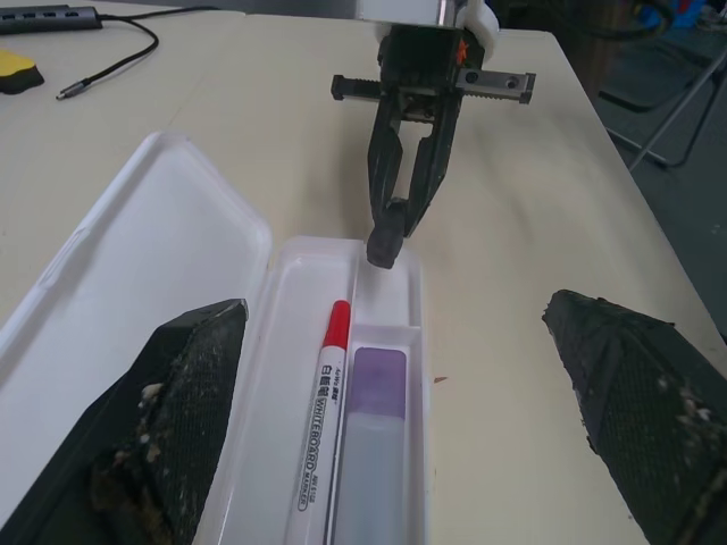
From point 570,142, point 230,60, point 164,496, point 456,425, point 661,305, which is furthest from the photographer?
point 230,60

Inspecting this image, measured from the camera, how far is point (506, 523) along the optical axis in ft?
0.614

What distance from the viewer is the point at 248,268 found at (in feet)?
0.824

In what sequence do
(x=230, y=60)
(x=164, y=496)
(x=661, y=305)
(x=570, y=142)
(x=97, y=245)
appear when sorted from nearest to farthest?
(x=164, y=496)
(x=97, y=245)
(x=661, y=305)
(x=570, y=142)
(x=230, y=60)

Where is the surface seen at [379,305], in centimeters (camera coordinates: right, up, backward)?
(0.9, -1.8, -25.5)

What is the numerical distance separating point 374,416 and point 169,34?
1.748ft

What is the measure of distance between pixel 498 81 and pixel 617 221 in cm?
16.1

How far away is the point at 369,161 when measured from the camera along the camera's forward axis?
9.59 inches

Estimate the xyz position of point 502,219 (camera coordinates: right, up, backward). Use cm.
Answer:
(9.7, 3.9, -31.5)

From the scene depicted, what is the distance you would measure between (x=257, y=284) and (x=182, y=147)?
3.20 inches

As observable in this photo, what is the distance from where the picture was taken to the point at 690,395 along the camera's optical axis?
0.062 metres

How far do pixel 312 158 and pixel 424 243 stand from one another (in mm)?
123

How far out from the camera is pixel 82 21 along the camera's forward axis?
1.702 ft

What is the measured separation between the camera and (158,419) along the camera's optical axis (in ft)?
0.200

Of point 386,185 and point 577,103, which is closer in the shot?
point 386,185

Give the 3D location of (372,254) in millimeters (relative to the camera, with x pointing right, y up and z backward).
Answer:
(4, 10, -229)

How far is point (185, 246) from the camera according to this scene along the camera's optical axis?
0.690ft

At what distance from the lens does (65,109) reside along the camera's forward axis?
40.6 cm

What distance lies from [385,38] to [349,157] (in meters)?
0.125

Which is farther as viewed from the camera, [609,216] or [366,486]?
[609,216]

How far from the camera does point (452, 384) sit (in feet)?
0.757

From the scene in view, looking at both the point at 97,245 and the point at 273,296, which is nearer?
the point at 97,245

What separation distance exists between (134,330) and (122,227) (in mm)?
43
